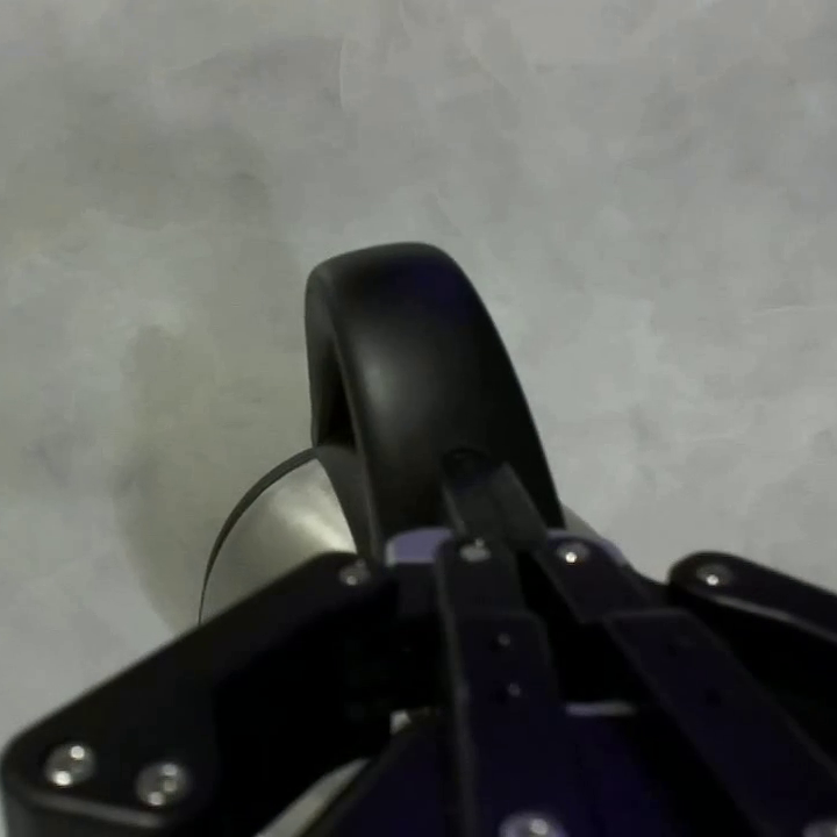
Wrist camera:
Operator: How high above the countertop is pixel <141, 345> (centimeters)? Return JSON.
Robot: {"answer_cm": 0.0}
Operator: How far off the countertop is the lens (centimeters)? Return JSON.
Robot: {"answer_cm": 39.8}
